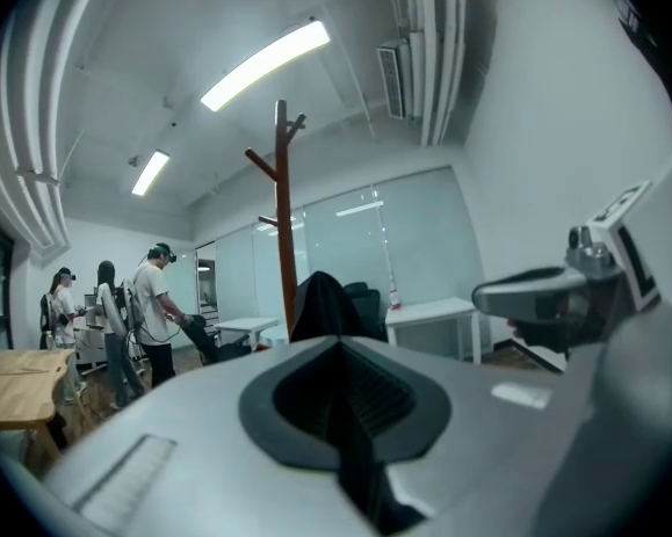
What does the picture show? A wide-angle view of a white room with a wooden coat rack, tables, frosted glass panels and people standing at the left, with grey and black equipment up close.
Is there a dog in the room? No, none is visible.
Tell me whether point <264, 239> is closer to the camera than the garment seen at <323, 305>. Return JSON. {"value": false}
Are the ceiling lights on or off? They are on.
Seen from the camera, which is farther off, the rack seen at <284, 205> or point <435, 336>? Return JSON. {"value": "point <435, 336>"}
